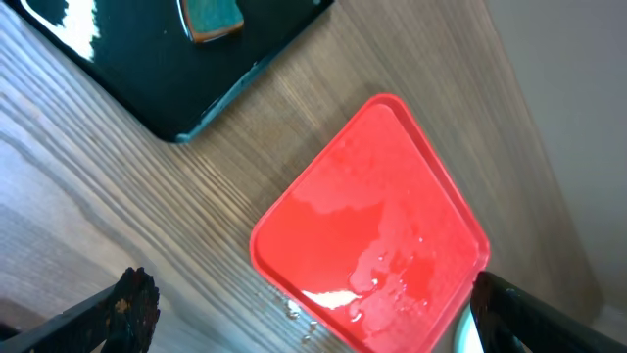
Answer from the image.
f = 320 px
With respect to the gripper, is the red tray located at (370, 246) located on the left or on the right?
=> right
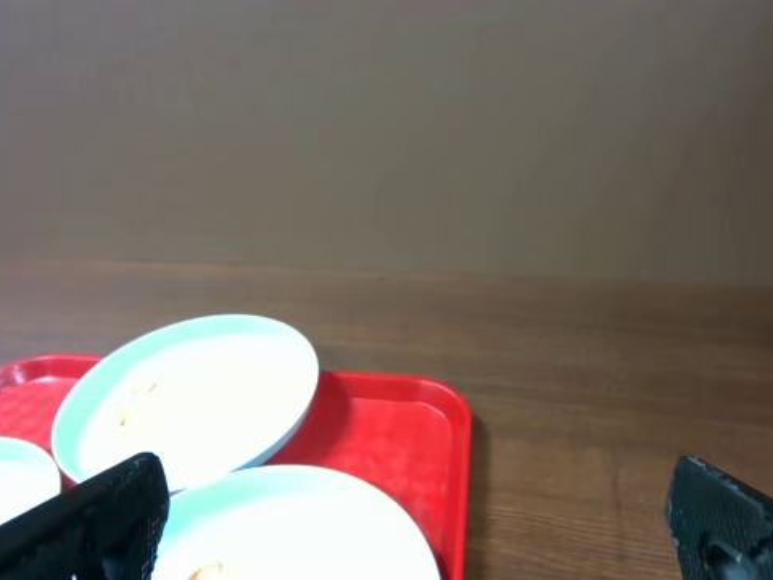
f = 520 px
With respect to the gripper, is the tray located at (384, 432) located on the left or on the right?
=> left
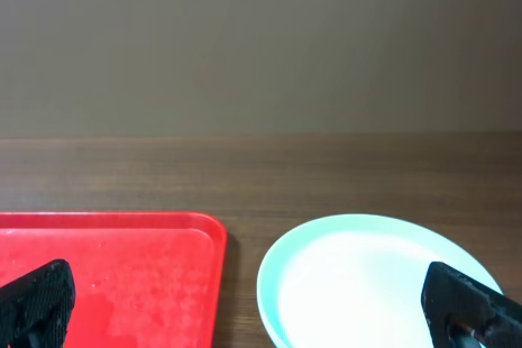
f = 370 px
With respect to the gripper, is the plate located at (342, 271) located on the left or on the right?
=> right
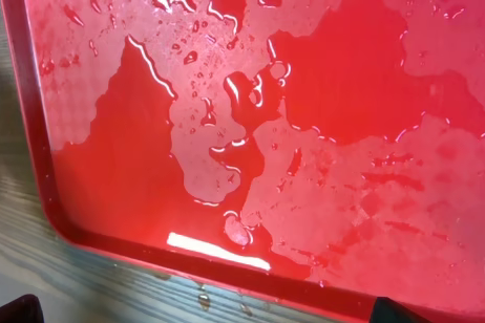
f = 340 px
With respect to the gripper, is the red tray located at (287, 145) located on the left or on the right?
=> right
